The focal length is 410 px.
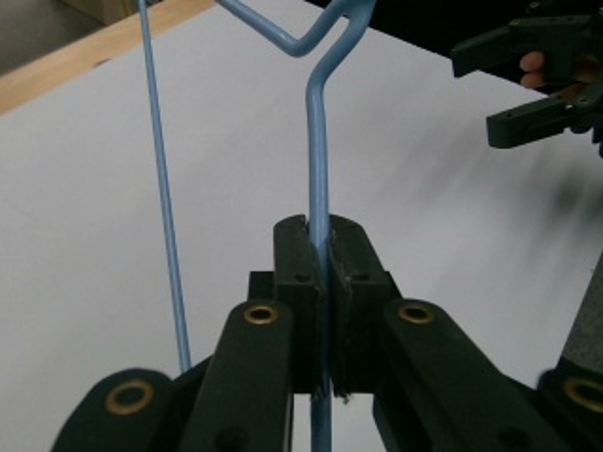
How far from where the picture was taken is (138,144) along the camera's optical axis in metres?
0.365

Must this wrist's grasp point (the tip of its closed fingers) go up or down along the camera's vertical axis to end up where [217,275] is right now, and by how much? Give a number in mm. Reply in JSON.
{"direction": "down", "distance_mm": 29}

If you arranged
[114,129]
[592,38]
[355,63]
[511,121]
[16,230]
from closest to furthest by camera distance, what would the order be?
[511,121] → [592,38] → [16,230] → [114,129] → [355,63]

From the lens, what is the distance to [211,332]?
268 millimetres

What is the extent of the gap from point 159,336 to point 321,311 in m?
0.213

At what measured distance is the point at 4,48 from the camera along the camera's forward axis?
140.3cm

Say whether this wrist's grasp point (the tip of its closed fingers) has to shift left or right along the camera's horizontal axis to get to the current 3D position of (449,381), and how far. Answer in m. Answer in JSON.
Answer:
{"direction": "right", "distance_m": 0.018}

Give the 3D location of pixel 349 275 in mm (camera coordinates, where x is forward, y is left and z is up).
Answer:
(80, -9, -10)

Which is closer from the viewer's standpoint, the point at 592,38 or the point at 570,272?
the point at 592,38

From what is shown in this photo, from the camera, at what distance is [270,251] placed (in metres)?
0.309

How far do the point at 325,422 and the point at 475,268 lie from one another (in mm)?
258

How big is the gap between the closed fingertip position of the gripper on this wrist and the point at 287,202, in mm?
227

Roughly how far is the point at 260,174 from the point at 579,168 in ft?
0.953

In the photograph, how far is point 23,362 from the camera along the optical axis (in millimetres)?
244

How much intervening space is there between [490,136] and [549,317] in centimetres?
13.9

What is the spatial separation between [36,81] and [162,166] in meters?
0.217

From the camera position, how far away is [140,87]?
1.357 feet

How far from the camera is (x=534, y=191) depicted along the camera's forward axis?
14.48 inches

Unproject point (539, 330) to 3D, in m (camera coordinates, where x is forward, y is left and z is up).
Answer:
(0.290, -0.163, -0.072)

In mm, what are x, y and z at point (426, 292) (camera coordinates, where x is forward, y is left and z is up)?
(300, -89, -48)

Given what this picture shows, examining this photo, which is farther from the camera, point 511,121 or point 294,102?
point 294,102

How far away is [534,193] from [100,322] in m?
0.363

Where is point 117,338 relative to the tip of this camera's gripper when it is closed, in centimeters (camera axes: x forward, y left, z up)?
(14.5, 12.2, -6.6)

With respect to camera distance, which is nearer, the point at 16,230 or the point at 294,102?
the point at 16,230

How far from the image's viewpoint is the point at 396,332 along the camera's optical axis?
0.067m

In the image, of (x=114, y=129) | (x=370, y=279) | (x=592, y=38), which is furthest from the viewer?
(x=114, y=129)

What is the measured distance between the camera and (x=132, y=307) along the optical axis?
27.2 cm
